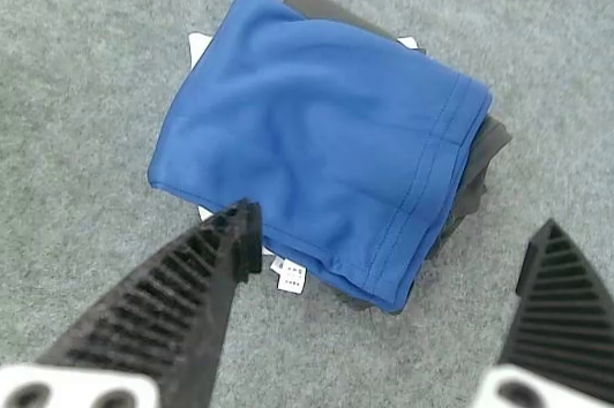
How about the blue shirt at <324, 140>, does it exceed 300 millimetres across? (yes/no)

No

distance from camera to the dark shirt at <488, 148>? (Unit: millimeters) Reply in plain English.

The dark shirt at <488, 148> sits about 309 millimetres away.

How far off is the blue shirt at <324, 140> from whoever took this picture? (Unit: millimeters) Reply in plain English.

Depth: 285 millimetres.

